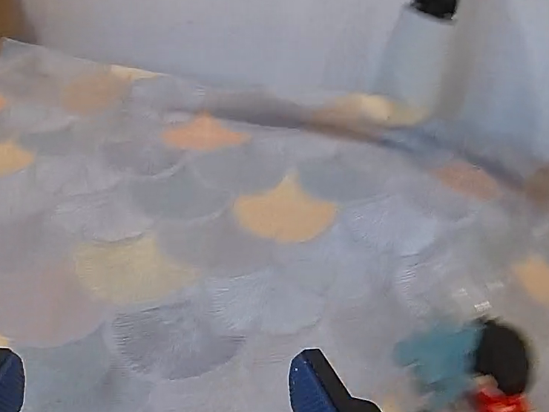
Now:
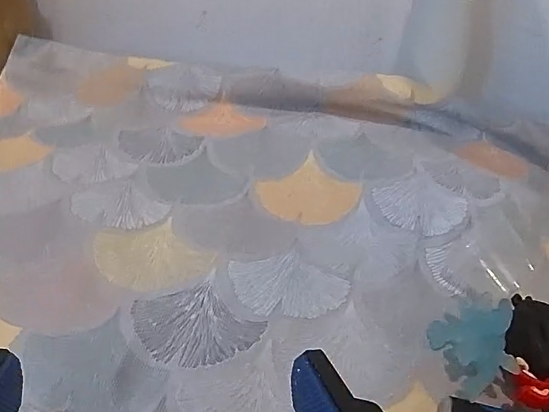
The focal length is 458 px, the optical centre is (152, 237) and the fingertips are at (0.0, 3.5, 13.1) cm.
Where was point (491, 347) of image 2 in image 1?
[455, 367]
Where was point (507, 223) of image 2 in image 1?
[478, 244]
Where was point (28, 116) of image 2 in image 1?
[10, 121]
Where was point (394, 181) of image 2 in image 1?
[369, 201]
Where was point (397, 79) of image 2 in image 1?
[377, 99]
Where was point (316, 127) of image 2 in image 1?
[296, 145]
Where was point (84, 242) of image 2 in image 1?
[67, 253]
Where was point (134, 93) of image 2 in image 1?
[118, 102]
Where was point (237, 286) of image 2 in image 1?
[216, 302]
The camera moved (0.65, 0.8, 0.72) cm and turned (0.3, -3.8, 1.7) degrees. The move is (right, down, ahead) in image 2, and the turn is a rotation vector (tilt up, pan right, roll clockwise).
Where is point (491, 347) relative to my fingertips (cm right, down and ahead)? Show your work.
Match in image 1: (455, 367)
Lens distortion: too large to triangulate
Depth by eye ≈ 13.8 cm
Right of the camera ≈ 13.1 cm
Down from the camera ≈ 4.3 cm
From the fingertips = (right, down, depth) − fingertips = (13.1, 4.3, 13.8) − (0.0, 3.5, 13.1) = (13.1, 0.8, 0.7) cm
Between the fingers? no
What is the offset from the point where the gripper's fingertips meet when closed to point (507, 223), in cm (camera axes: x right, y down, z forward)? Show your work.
Match in image 1: (478, 244)
Lens distortion: too large to triangulate
Depth by eye ≈ 20.3 cm
Right of the camera ≈ 20.2 cm
Down from the camera ≈ -0.8 cm
From the fingertips = (right, down, depth) − fingertips = (20.2, -0.8, 20.3) − (0.0, 3.5, 13.1) = (20.2, -4.3, 7.2) cm
Between the fingers? no
